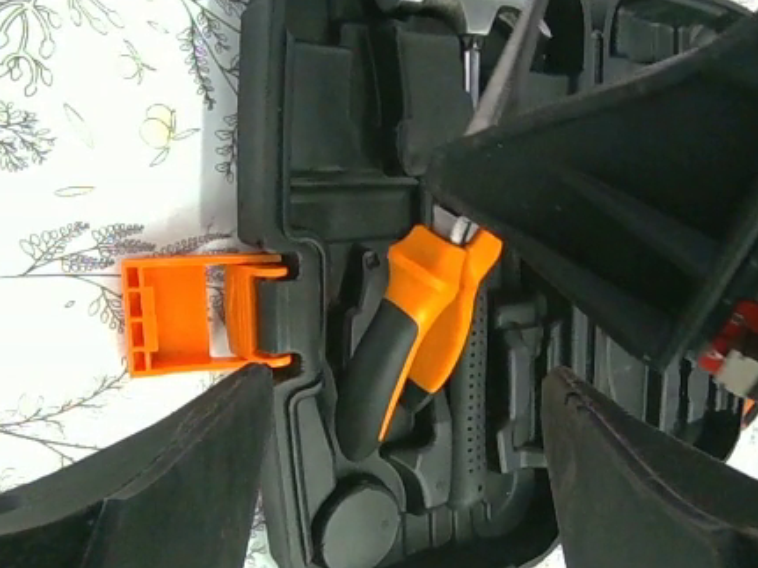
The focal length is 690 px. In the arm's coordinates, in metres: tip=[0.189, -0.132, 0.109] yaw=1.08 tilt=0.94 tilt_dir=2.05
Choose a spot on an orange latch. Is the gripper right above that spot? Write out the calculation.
Orange latch: at (160, 287)
Where the gripper would land: (256, 327)
Offset right in the image ≈ -0.022 m
Offset up in the image ≈ 0.011 m
Image right, in the arm's axes = (cos(yaw), sin(yaw)) = (cos(1.08), sin(1.08)) = (0.471, 0.882)
Image up, in the arm's axes = (-sin(yaw), cos(yaw)) = (-0.882, 0.471)
Move = offset right × image right + offset up × image up = -0.022 × (0.471, 0.882) + 0.011 × (-0.882, 0.471) = (-0.020, -0.014) m
Goal = tip + move = (0.189, -0.132) + (-0.020, -0.014) = (0.169, -0.146) m
Distance to move = √((-0.020)² + (-0.014)²) = 0.024 m
Lined up (within 0.02 m)? 0.024 ≥ 0.02, so no
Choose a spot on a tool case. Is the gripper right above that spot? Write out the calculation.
Tool case: at (387, 540)
Where the gripper would land: (256, 327)
Offset right in the image ≈ 0.054 m
Offset up in the image ≈ -0.090 m
Image right, in the arm's axes = (cos(yaw), sin(yaw)) = (cos(1.08), sin(1.08)) = (0.471, 0.882)
Image up, in the arm's axes = (-sin(yaw), cos(yaw)) = (-0.882, 0.471)
Move = offset right × image right + offset up × image up = 0.054 × (0.471, 0.882) + (-0.090) × (-0.882, 0.471) = (0.105, 0.005) m
Goal = tip + move = (0.189, -0.132) + (0.105, 0.005) = (0.294, -0.127) m
Distance to move = √(0.105² + 0.005²) = 0.105 m
Lined up (within 0.02 m)? 0.105 ≥ 0.02, so no
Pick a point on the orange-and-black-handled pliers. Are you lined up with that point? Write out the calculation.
Orange-and-black-handled pliers: at (414, 338)
Where the gripper would land: (256, 327)
Offset right in the image ≈ 0.039 m
Offset up in the image ≈ -0.004 m
Image right, in the arm's axes = (cos(yaw), sin(yaw)) = (cos(1.08), sin(1.08)) = (0.471, 0.882)
Image up, in the arm's axes = (-sin(yaw), cos(yaw)) = (-0.882, 0.471)
Move = offset right × image right + offset up × image up = 0.039 × (0.471, 0.882) + (-0.004) × (-0.882, 0.471) = (0.022, 0.033) m
Goal = tip + move = (0.189, -0.132) + (0.022, 0.033) = (0.211, -0.099) m
Distance to move = √(0.022² + 0.033²) = 0.040 m
Lined up (within 0.02 m)? 0.040 ≥ 0.02, so no
